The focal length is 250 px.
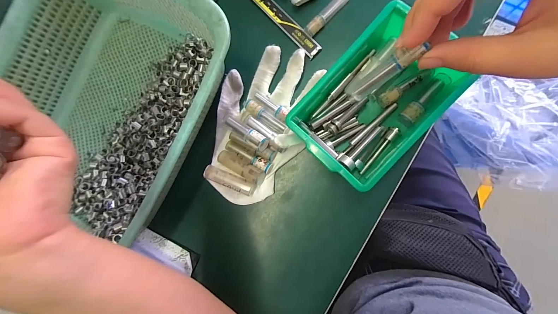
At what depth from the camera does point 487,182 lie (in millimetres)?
863

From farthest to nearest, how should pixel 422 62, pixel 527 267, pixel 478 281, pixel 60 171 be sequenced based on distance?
pixel 527 267 → pixel 478 281 → pixel 422 62 → pixel 60 171

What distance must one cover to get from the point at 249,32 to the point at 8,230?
0.267 meters

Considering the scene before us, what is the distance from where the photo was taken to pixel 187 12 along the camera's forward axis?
245 millimetres

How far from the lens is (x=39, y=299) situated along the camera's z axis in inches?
4.97

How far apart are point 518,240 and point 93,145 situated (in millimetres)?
1160

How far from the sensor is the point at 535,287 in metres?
0.739

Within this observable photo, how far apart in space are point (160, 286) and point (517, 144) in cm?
64.4

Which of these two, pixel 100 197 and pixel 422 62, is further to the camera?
pixel 100 197

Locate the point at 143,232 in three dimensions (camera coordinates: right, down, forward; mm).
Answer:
(-163, 90, 297)

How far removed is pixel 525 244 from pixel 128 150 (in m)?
1.115

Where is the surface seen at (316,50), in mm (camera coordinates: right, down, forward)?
(42, -119, 276)

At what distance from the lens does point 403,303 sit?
295 mm

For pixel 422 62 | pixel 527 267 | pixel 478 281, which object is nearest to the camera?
pixel 422 62

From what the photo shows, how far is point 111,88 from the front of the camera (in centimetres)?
31.3

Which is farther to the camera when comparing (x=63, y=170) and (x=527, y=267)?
(x=527, y=267)

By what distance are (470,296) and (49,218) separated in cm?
40.9

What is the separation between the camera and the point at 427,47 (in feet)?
0.513

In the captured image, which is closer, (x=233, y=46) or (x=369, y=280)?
(x=233, y=46)

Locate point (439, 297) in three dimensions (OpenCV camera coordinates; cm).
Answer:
(19.5, 17.0, 30.0)

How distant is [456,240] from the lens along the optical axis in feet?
1.051

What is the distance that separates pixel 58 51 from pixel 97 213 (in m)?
0.192

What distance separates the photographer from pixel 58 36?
0.917 feet
